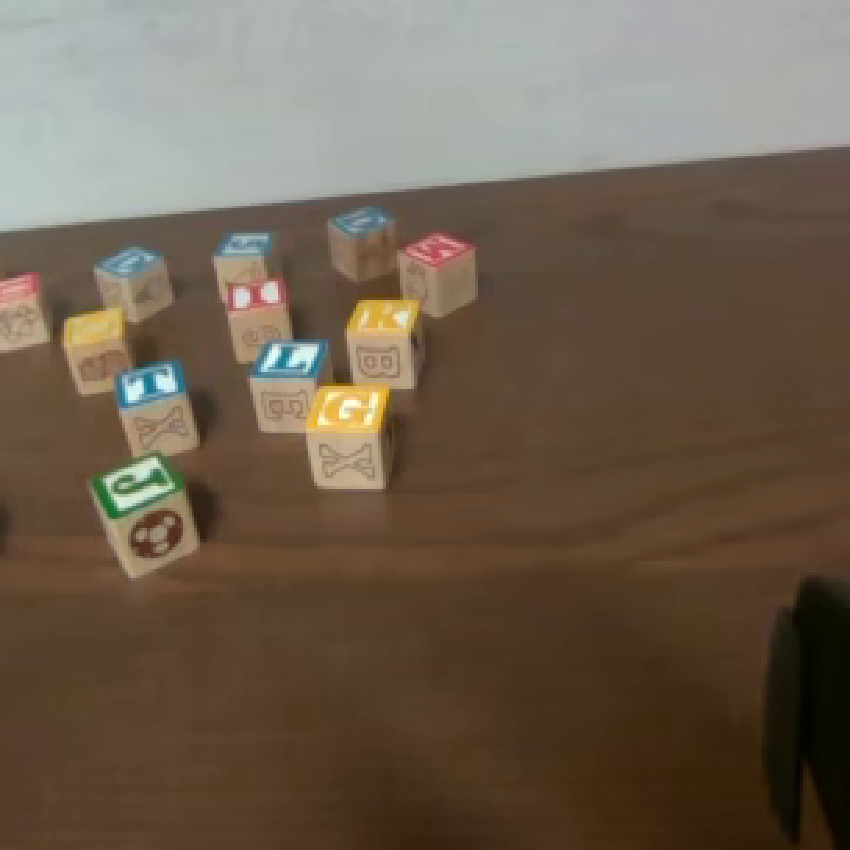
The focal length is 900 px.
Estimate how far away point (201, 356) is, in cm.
46.2
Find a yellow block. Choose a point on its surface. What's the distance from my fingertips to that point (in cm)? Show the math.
Where the fingertips would meet: pixel (306, 677), depth ~ 9.5 cm
Yellow block: pixel (351, 406), depth ~ 35.5 cm
Ahead = object depth - fingertip depth = 35.5 - 9.5 = 26.0 cm
Right of the fingertips ~ 1.7 cm
Down from the fingertips ~ -1.1 cm
Distance = sqrt(ahead**2 + right**2 + down**2) = sqrt(26.0**2 + 1.7**2 + (-1.1)**2) = 26.1 cm
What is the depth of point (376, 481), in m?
0.356
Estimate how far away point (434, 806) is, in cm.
24.6
